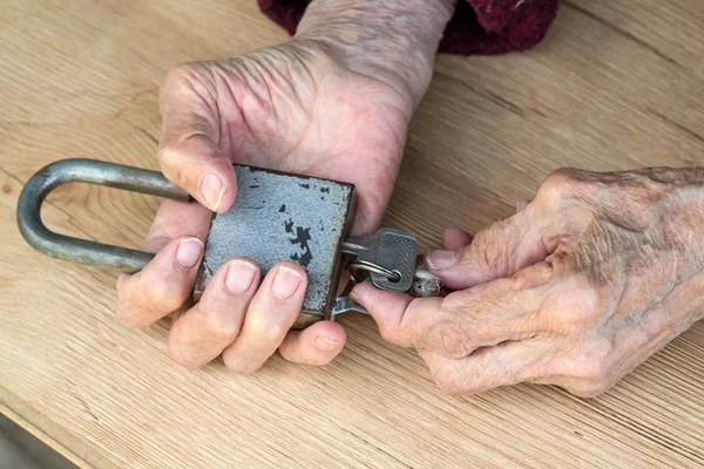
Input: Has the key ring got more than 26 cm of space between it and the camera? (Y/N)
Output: Y
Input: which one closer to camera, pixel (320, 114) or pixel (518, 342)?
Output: pixel (518, 342)
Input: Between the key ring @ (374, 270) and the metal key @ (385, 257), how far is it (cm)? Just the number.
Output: 0.8
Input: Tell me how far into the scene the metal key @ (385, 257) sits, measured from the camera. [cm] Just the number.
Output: 48.5
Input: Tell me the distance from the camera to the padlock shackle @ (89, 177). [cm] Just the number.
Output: 49.8
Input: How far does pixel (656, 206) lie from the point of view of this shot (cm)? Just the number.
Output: 47.3
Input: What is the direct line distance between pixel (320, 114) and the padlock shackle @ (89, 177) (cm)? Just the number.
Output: 11.3
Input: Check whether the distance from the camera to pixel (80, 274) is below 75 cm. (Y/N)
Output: Y
